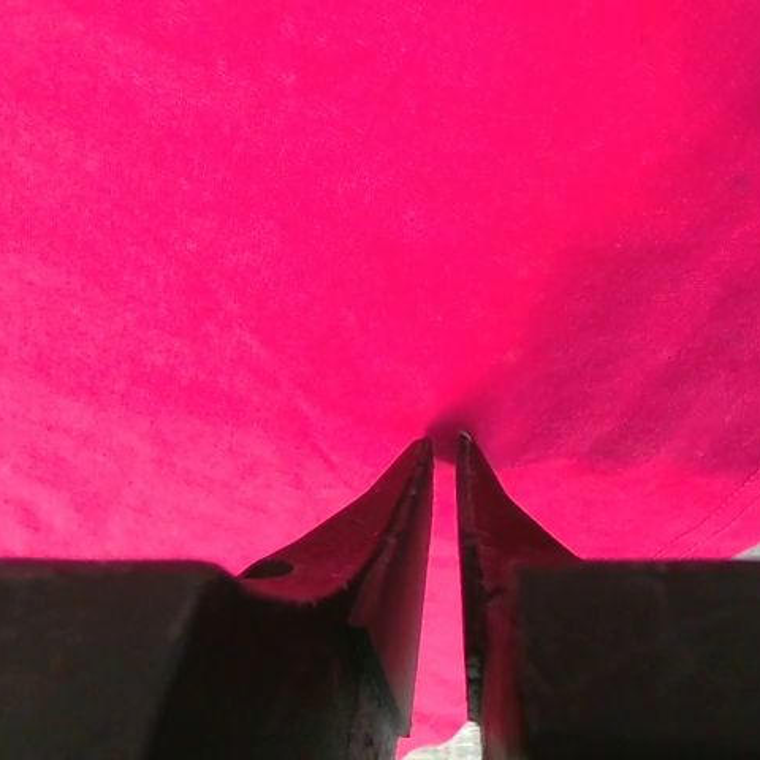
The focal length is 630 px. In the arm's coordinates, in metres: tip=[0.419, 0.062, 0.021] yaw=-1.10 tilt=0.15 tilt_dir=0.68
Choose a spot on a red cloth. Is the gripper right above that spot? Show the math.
Red cloth: pixel (637, 241)
Spot straight below the gripper: (443, 446)
Error right in the picture ~ 0.037 m
Error up in the picture ~ 0.055 m
Picture right, in the arm's axes = (cos(yaw), sin(yaw)) = (cos(-1.10), sin(-1.10)) = (0.454, -0.891)
Picture up, in the arm's axes = (-sin(yaw), cos(yaw)) = (0.891, 0.454)
Move = error right * picture right + error up * picture up = 0.037 * (0.454, -0.891) + 0.055 * (0.891, 0.454) = (0.066, -0.008) m
Goal = tip + move = (0.419, 0.062) + (0.066, -0.008) = (0.485, 0.054) m
Distance to move = sqrt(0.066**2 + (-0.008)**2) = 0.066 m
Lined up (within 0.02 m)? 0.066 >= 0.02, so no
